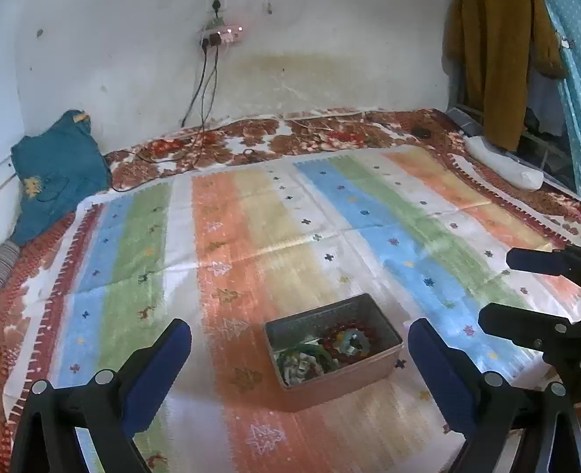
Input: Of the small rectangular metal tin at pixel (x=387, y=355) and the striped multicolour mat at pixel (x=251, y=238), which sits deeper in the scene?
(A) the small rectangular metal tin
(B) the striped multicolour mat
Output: (B) the striped multicolour mat
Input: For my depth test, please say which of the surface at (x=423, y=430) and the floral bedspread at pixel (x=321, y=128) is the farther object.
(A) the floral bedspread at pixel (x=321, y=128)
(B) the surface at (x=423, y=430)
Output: (A) the floral bedspread at pixel (x=321, y=128)
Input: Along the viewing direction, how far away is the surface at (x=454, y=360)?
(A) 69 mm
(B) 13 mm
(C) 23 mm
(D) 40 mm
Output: (A) 69 mm
